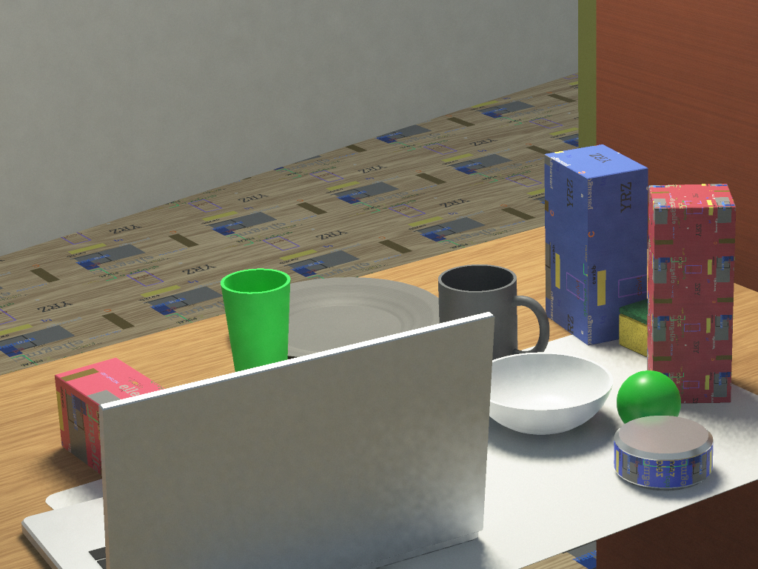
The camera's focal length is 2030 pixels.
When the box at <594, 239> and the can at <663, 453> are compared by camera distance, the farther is the box.
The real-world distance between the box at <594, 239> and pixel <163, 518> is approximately 0.7 m.
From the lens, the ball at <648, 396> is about 1.8 m away.
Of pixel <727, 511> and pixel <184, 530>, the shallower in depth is pixel <184, 530>.
